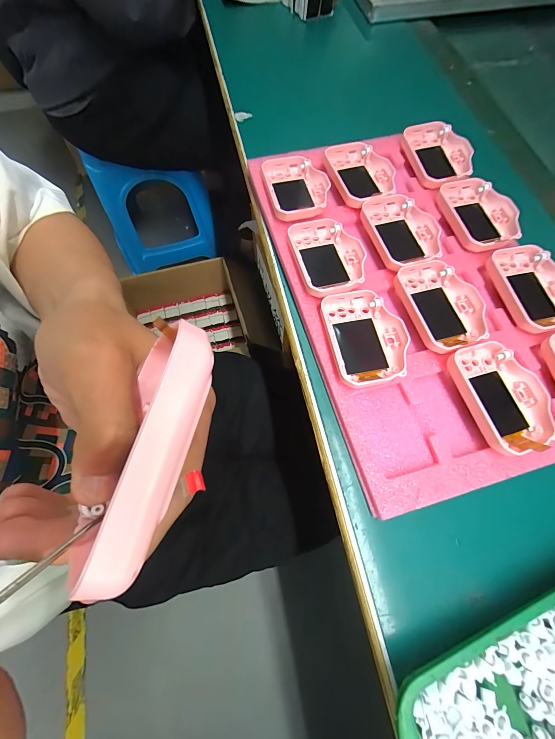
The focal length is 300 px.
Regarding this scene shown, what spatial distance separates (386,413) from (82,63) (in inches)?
34.17

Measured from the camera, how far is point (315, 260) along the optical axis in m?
0.299

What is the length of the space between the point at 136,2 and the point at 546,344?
814 mm

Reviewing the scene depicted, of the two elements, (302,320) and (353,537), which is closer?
(353,537)

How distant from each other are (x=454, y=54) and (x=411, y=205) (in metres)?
0.468

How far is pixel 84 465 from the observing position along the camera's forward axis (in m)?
0.103

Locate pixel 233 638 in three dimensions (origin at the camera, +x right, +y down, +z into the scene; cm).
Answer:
(-12.0, 73.5, 81.6)

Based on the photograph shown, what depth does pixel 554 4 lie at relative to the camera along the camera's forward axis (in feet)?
1.651

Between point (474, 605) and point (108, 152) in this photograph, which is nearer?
point (474, 605)

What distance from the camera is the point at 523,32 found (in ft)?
1.687

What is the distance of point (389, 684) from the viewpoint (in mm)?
185

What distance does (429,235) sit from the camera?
0.938 ft

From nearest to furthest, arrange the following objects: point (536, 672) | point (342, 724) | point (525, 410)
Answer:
point (536, 672), point (525, 410), point (342, 724)

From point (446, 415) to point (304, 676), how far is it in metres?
1.068

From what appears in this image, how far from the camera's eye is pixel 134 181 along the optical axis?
853mm

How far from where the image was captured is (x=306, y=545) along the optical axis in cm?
47.8

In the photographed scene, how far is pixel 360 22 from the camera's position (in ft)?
1.612

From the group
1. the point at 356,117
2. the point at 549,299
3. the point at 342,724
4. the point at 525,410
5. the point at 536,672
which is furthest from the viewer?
the point at 342,724

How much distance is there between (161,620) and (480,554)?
0.963 meters

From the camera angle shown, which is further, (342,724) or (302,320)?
(342,724)

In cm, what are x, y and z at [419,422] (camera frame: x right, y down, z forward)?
(11.2, 4.2, 23.5)

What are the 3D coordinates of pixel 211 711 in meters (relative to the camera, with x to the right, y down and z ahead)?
(-0.163, 0.844, 0.737)

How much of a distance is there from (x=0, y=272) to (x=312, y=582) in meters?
1.214
